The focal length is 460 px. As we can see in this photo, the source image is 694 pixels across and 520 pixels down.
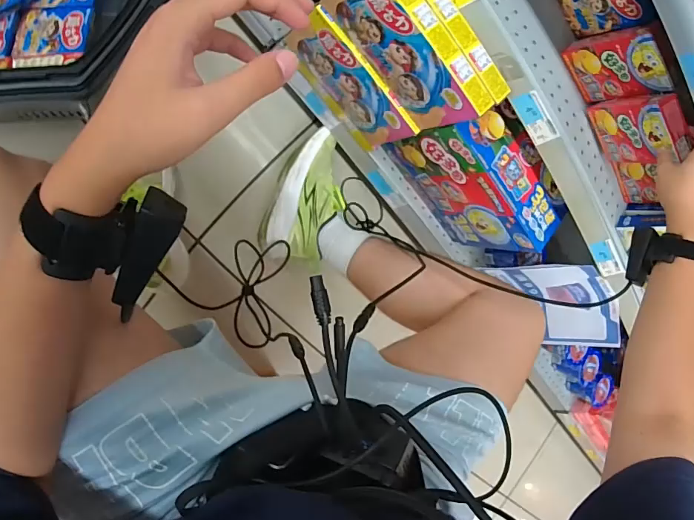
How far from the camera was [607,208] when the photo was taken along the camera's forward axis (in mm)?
630

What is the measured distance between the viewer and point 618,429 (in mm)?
344

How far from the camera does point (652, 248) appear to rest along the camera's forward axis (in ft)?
1.412

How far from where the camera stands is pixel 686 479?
25.6 centimetres

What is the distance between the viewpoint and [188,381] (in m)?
0.360

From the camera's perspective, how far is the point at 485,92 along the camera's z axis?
52.5 cm

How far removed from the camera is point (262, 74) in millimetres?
208

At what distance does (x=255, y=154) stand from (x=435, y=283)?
43.9 cm

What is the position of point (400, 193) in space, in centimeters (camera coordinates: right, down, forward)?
(10.0, -12.8, 86.8)

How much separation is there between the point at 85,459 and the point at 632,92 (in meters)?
0.740

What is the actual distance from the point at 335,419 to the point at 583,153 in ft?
1.700

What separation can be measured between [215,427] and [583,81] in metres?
0.635

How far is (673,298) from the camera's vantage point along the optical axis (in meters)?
0.371

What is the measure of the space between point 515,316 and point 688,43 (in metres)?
0.453

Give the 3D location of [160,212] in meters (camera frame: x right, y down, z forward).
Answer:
(-0.110, -0.029, 0.251)

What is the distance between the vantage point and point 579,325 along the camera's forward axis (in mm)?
801

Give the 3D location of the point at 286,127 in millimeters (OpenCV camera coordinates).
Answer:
(-127, -265, 887)
